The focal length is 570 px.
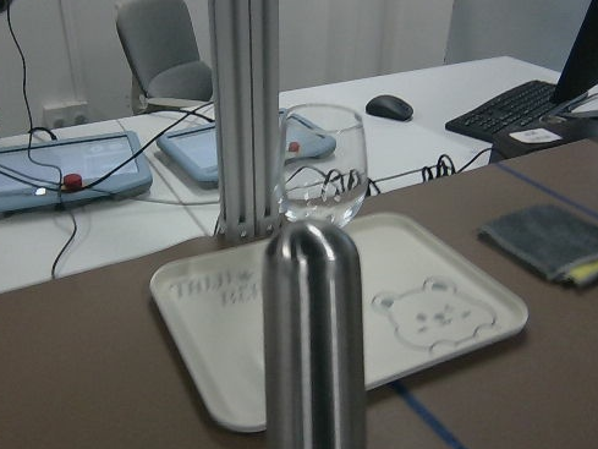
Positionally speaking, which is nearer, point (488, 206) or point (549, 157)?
point (488, 206)

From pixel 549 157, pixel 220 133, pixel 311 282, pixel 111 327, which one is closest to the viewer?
pixel 311 282

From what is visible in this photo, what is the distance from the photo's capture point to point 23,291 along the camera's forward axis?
0.51 metres

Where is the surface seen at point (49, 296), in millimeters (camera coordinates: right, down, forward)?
(-226, 65, 508)

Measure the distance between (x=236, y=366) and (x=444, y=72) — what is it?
39.13 inches

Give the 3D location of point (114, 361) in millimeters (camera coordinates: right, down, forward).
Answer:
(-147, 109, 450)

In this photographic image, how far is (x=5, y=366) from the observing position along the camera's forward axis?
17.39 inches

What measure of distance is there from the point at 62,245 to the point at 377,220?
0.42 metres

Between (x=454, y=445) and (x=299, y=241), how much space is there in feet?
1.09

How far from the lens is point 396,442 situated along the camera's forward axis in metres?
0.40

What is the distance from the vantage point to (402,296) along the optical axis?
1.698 ft

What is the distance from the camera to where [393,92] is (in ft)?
3.83

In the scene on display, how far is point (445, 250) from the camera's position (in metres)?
0.57

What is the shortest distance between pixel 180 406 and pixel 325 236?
0.33 metres

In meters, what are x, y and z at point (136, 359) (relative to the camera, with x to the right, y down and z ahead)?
(-0.130, 0.107, 0.452)

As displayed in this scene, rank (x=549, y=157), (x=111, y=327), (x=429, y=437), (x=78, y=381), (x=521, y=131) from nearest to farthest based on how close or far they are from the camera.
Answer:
(x=429, y=437) → (x=78, y=381) → (x=111, y=327) → (x=549, y=157) → (x=521, y=131)

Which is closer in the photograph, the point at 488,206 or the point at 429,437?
the point at 429,437

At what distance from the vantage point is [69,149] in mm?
923

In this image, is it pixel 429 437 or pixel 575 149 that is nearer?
pixel 429 437

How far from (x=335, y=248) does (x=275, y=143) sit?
470mm

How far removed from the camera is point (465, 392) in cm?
43.9

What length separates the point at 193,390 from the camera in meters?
0.43

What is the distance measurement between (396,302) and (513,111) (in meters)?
0.69
